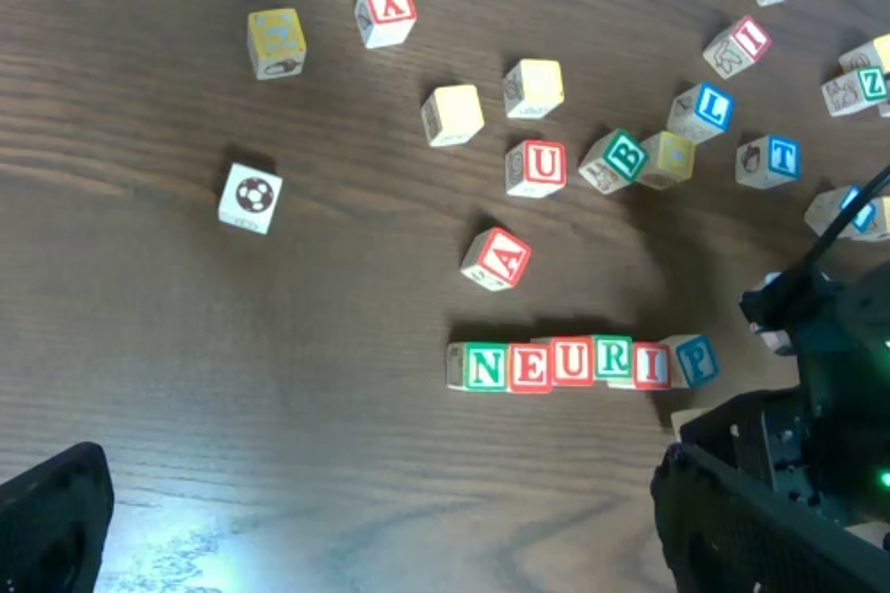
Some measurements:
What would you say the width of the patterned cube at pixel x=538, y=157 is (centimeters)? roughly 3.9 cm
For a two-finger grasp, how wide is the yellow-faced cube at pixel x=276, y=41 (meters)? About 0.034 m, judging by the image.
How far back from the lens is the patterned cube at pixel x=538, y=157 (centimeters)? 38.8 cm or so.
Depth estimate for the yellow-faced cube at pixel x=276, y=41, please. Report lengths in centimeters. It's roughly 35.5 cm from the lens.
